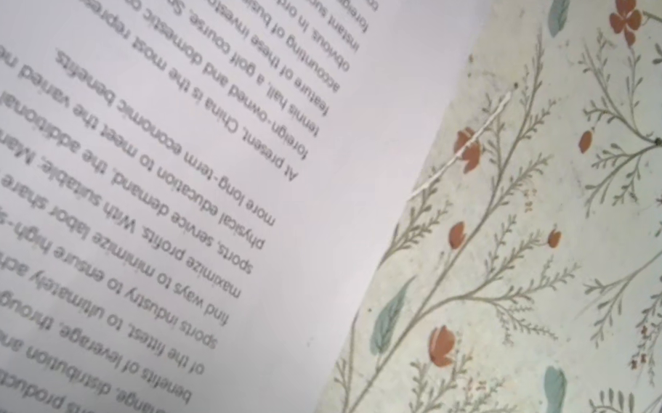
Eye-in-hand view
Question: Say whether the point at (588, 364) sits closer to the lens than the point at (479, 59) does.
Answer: Nope.

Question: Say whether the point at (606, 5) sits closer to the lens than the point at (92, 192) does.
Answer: Nope.

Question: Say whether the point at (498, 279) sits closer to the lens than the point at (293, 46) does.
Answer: Nope.

